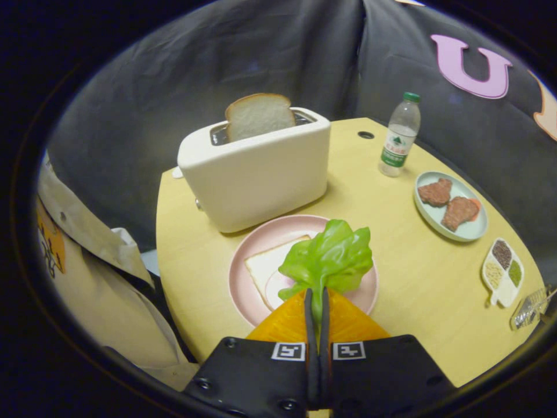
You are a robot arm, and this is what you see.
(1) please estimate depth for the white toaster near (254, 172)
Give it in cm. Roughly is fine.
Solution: 23 cm.
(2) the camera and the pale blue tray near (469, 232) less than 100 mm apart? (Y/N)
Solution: N.
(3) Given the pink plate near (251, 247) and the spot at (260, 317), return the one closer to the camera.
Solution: The spot at (260, 317).
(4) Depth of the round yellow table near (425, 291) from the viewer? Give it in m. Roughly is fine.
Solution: 0.20 m.
